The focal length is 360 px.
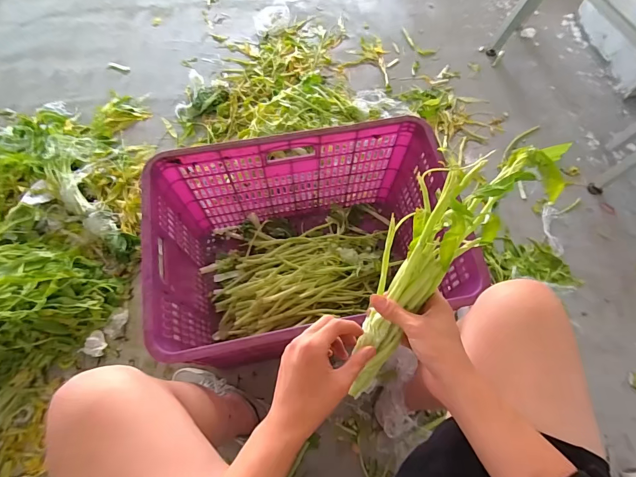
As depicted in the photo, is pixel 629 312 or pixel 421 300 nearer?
pixel 421 300

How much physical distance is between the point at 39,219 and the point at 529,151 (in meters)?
1.213

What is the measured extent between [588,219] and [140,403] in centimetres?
128.1

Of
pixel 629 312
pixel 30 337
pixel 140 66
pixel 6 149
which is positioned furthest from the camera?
pixel 140 66

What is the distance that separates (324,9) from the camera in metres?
1.467

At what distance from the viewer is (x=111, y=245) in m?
1.023

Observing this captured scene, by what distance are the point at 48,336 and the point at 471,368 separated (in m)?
1.008

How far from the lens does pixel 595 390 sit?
92.9cm

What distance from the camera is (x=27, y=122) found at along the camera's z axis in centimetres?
111.2

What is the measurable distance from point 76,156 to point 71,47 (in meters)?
0.603

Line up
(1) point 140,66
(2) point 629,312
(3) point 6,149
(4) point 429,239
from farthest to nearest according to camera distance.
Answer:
(1) point 140,66 > (3) point 6,149 > (2) point 629,312 > (4) point 429,239

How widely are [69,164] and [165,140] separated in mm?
292

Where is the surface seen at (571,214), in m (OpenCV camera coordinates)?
(0.767, -0.072, 1.077)

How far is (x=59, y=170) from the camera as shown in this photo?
1043mm

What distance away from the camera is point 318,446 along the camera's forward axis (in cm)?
85.9

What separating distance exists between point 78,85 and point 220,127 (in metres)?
0.569

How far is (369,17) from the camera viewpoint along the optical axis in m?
1.453

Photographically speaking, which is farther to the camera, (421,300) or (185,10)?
(185,10)

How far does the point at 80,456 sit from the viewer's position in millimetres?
371

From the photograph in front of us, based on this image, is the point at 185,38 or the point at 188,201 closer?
the point at 188,201

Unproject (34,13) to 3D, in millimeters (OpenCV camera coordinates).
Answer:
(-1120, -887, 1399)

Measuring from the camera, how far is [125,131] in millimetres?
1189

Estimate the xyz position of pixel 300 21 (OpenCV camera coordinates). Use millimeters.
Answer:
(-70, -875, 1435)
